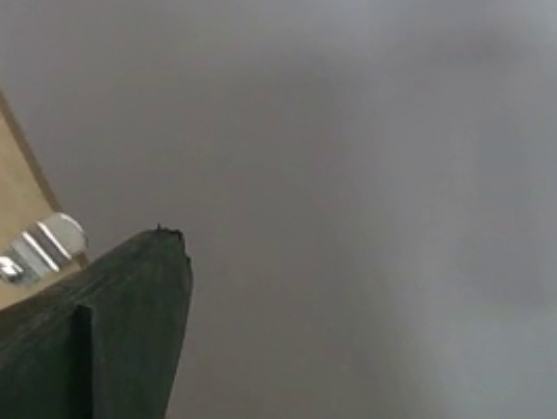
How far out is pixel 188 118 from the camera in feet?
1.128

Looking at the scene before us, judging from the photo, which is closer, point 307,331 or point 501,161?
point 501,161

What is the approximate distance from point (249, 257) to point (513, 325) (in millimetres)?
114

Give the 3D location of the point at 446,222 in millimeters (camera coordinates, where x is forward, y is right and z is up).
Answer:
(305, 63, -5)

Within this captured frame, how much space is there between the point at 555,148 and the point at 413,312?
0.091 m

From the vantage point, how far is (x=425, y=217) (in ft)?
1.013

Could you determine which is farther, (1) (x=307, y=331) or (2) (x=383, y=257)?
(1) (x=307, y=331)

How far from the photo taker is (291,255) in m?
0.344

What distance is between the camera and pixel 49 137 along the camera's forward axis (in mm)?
383

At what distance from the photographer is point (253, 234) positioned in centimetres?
35.0

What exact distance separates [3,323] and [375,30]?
0.210 meters

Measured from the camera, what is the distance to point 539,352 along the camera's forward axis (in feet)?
1.005

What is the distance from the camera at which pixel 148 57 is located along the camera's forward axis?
342 mm

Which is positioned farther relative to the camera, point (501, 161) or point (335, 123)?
point (335, 123)

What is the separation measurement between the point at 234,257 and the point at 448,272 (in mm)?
95

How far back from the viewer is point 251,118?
12.97 inches

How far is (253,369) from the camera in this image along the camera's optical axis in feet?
1.236

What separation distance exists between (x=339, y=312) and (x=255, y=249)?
0.044m

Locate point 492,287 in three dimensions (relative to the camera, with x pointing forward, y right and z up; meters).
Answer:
(0.306, 0.081, -0.030)

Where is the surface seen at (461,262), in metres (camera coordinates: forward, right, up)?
(0.308, 0.069, -0.020)

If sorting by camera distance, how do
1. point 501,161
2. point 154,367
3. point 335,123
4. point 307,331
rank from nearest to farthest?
1. point 154,367
2. point 501,161
3. point 335,123
4. point 307,331

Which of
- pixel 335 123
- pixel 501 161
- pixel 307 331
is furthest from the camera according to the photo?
pixel 307 331

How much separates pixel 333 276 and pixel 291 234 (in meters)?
0.024
